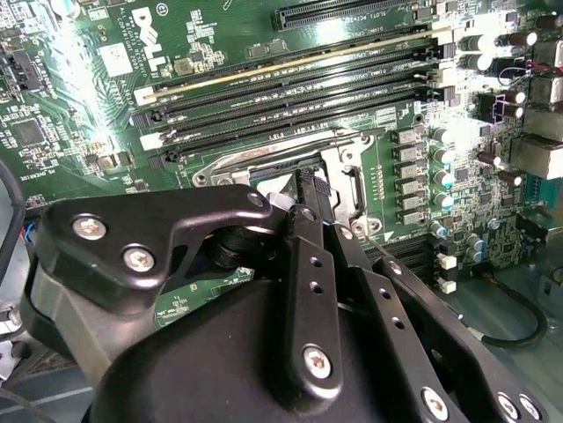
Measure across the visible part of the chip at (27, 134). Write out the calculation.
Physical size ≈ 1.1 cm
Endpoints: (24, 122), (31, 145)
Apparent size = √((31 - 24)² + (145 - 122)²) = 24 px
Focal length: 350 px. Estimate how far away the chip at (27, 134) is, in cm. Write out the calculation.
Distance from the camera = focal length · physical size / apparent size = 350 · 1.1 / 24 = 16.0 cm
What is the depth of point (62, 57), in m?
0.159
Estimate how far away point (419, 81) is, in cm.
18.1
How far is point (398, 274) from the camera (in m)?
0.118
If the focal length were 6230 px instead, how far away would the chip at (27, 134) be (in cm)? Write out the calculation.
Distance from the camera = focal length · physical size / apparent size = 6230 · 1.1 / 24 = 285.5 cm
